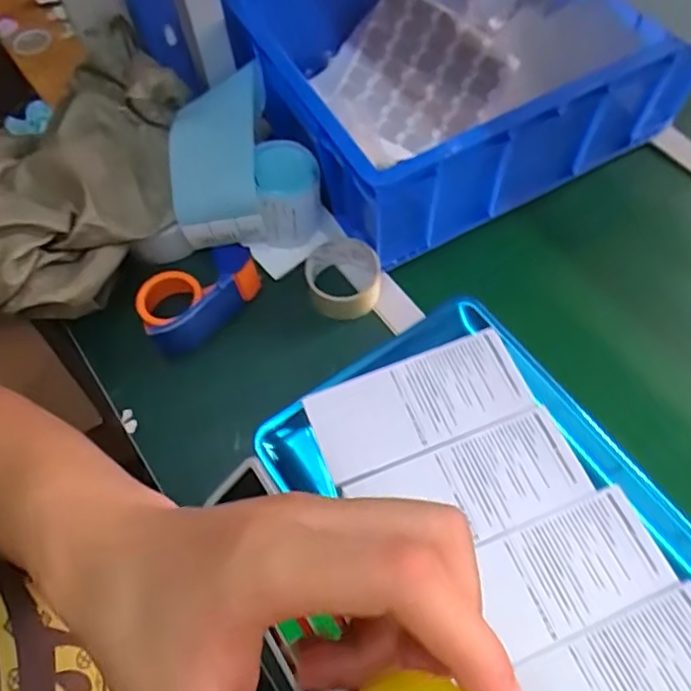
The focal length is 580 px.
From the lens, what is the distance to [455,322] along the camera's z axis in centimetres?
52.8

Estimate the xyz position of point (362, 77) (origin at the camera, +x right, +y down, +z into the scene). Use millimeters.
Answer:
(22, -356, 772)

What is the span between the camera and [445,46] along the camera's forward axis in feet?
2.450

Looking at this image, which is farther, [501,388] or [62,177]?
[62,177]

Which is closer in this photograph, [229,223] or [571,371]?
[229,223]

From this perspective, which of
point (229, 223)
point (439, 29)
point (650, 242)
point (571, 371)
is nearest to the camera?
point (229, 223)

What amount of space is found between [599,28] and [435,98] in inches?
9.29

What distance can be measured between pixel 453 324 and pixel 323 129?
24.5 centimetres

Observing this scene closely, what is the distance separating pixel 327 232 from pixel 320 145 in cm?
13.3

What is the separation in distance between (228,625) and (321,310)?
54.2 centimetres

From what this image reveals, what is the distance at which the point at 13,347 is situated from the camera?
61.4 cm

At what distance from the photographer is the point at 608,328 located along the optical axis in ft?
3.302

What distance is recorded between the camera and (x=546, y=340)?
3.427 ft

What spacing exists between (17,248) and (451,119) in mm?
530

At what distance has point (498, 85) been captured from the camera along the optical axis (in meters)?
0.744

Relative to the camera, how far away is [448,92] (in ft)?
2.456

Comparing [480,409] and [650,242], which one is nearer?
[480,409]

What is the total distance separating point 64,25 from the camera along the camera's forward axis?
97.5cm

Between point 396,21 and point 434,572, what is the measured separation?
0.766m

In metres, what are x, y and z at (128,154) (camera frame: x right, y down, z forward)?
(-0.277, -0.244, 0.744)

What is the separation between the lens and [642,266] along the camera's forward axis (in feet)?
3.018

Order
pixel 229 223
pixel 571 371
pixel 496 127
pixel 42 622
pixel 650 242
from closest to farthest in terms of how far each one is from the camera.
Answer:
pixel 42 622 < pixel 496 127 < pixel 229 223 < pixel 650 242 < pixel 571 371

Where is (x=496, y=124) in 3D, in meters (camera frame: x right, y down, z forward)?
(0.150, -0.220, 0.579)
